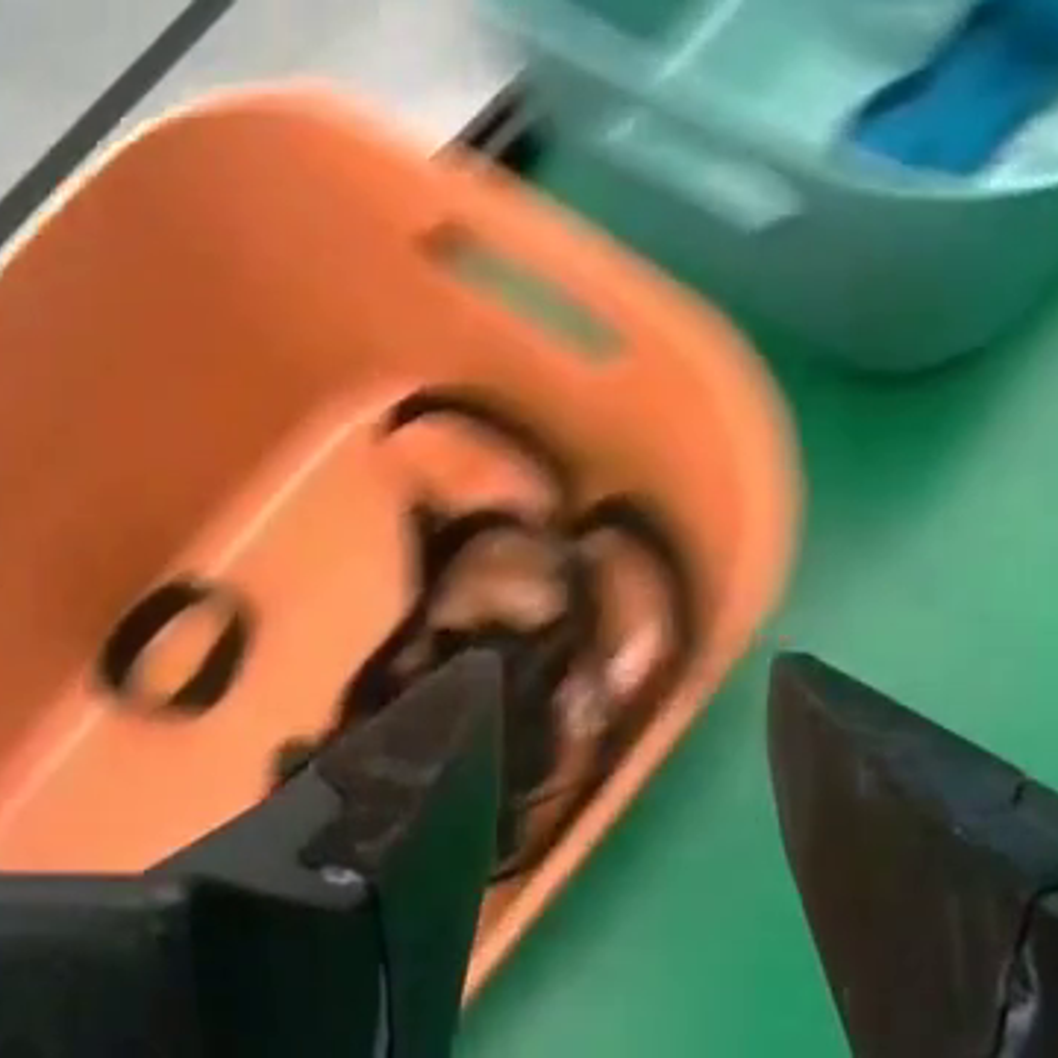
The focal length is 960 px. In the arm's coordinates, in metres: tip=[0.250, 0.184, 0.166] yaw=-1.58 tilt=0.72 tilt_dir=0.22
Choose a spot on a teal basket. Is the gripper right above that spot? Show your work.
Teal basket: pixel (889, 260)
Where the gripper would land: (682, 808)
Error right in the picture ≈ 0.056 m
Error up in the picture ≈ 0.112 m
Picture right, in the arm's axes = (cos(yaw), sin(yaw)) = (cos(-1.58), sin(-1.58)) = (-0.009, -1.000)
Picture up, in the arm's axes = (-sin(yaw), cos(yaw)) = (1.000, -0.009)
Move = error right × picture right + error up × picture up = 0.056 × (-0.009, -1.000) + 0.112 × (1.000, -0.009) = (0.111, -0.057) m
New position = tip + move = (0.250, 0.184) + (0.111, -0.057) = (0.361, 0.127) m
Distance to move = √(0.111² + (-0.057)²) = 0.125 m
Lined up (within 0.02 m)? 0.125 ≥ 0.02, so no
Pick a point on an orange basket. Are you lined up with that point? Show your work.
Orange basket: pixel (280, 274)
Where the gripper would land: (682, 808)
Error right in the picture ≈ -0.101 m
Error up in the picture ≈ 0.140 m
Picture right, in the arm's axes = (cos(yaw), sin(yaw)) = (cos(-1.58), sin(-1.58)) = (-0.009, -1.000)
Picture up, in the arm's axes = (-sin(yaw), cos(yaw)) = (1.000, -0.009)
Move = error right × picture right + error up × picture up = -0.101 × (-0.009, -1.000) + 0.140 × (1.000, -0.009) = (0.141, 0.100) m
New position = tip + move = (0.250, 0.184) + (0.141, 0.100) = (0.391, 0.284) m
Distance to move = √(0.141² + 0.100²) = 0.173 m
Lined up (within 0.02 m)? 0.173 ≥ 0.02, so no
